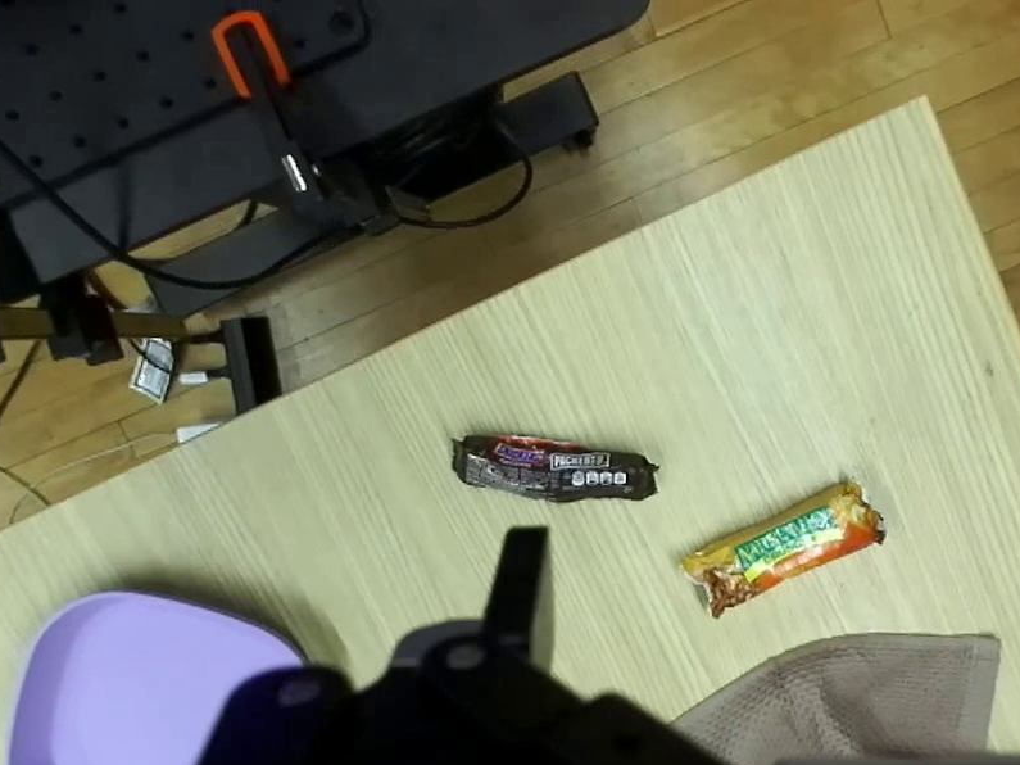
the Nature Valley bar near (787, 550)_width: 40 millimeters.
the light wood table or the black perforated platform farther away: The light wood table.
approx. length of the Nature Valley bar near (787, 550): 121 millimeters.
Euclidean distance the purple plate near (121, 719) to the black perforated platform near (95, 91): 389 millimeters.
